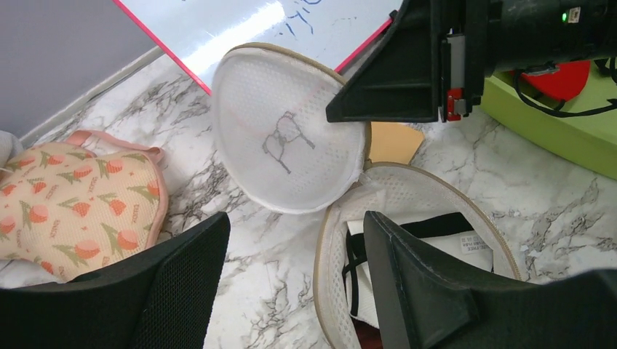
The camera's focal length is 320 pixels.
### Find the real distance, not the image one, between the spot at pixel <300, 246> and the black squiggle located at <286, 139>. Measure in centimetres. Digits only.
14.9

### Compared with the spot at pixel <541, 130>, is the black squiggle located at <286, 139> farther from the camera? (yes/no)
no

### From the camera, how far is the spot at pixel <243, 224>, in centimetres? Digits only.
39.5

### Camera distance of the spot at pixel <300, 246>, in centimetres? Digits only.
36.8

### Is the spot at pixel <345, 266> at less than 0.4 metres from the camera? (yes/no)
yes

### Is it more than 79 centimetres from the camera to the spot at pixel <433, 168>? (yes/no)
no

